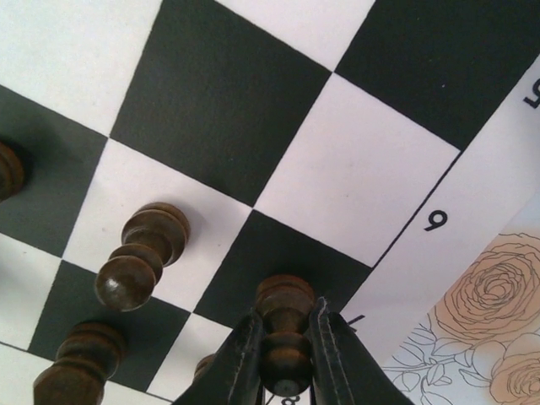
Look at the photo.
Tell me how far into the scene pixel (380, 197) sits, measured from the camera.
That's 89mm.
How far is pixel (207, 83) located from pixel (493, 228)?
Roughly 80mm in a straight line.
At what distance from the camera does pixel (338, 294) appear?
101mm or so.
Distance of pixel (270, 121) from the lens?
I'd estimate 83mm.
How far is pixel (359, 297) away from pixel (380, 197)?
Roughly 30mm.
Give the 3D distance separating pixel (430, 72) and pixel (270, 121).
That's roughly 37mm.
